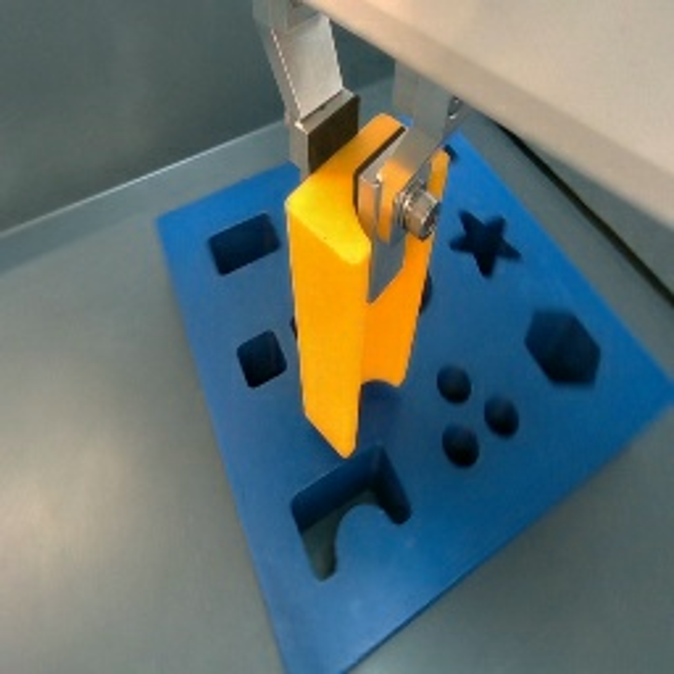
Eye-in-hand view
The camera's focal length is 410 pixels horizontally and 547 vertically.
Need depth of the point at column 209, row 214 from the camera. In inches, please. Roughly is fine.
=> 11 in.
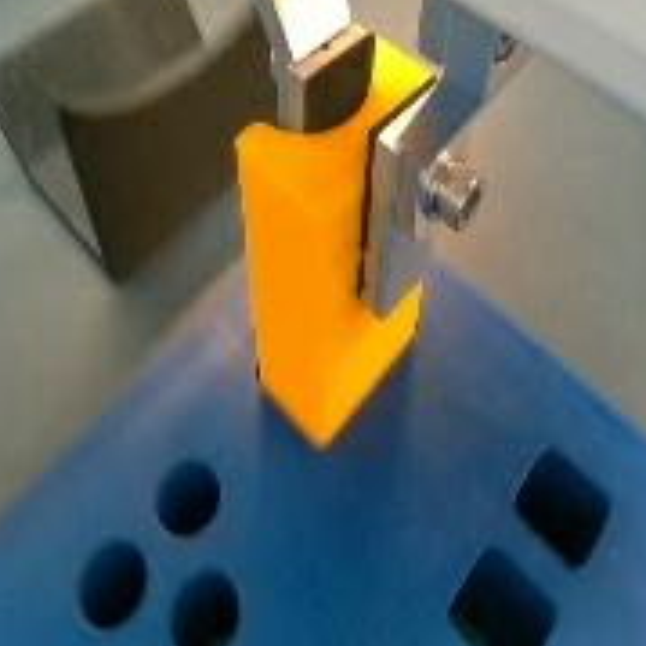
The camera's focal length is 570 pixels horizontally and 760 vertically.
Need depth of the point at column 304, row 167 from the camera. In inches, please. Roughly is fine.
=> 5 in.
